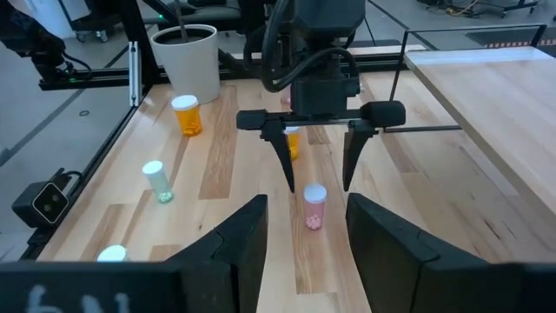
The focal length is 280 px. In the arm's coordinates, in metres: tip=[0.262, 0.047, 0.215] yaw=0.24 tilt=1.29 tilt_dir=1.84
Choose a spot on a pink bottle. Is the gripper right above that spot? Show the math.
Pink bottle: pixel (315, 190)
Spot straight below the gripper: below the image
Error right in the image ≈ 0.018 m
Error up in the image ≈ 0.169 m
Image right, in the arm's axes = (cos(yaw), sin(yaw)) = (cos(0.24), sin(0.24)) = (0.971, 0.238)
Image up, in the arm's axes = (-sin(yaw), cos(yaw)) = (-0.238, 0.971)
Move = error right × image right + error up × image up = 0.018 × (0.971, 0.238) + 0.169 × (-0.238, 0.971) = (-0.023, 0.168) m
New position = tip + move = (0.262, 0.047) + (-0.023, 0.168) = (0.239, 0.215) m
Length of the move = √((-0.023)² + 0.168²) = 0.170 m
Lined up (within 0.02 m)? 0.170 ≥ 0.02, so no
